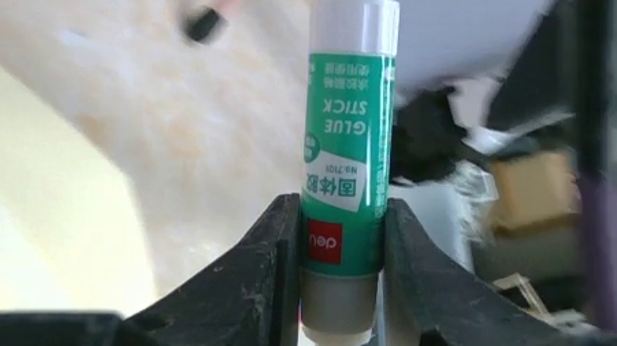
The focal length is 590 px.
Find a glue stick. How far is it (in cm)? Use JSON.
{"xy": [352, 19], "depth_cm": 12.1}
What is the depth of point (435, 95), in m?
0.583
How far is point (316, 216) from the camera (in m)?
0.127
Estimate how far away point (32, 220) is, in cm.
26.7
